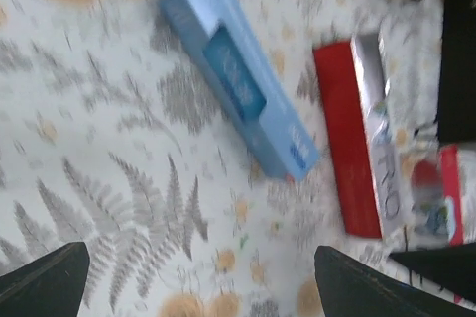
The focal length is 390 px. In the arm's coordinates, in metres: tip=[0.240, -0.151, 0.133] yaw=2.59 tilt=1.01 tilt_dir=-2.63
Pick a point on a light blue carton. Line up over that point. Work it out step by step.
Light blue carton: pixel (198, 4)
Spot straight below the gripper: (87, 229)
Error right in the image ≈ 0.053 m
Error up in the image ≈ 0.136 m
Image right, in the arm's axes = (cos(yaw), sin(yaw)) = (cos(2.59), sin(2.59)) = (-0.852, 0.524)
Image up, in the arm's axes = (-sin(yaw), cos(yaw)) = (-0.524, -0.852)
Move = error right * image right + error up * image up = 0.053 * (-0.852, 0.524) + 0.136 * (-0.524, -0.852) = (-0.116, -0.088) m
Target = tip + move = (0.240, -0.151) + (-0.116, -0.088) = (0.124, -0.239) m
Distance to move = sqrt((-0.116)^2 + (-0.088)^2) = 0.146 m
Already lined up (within 0.02 m)? 0.146 >= 0.02, so no
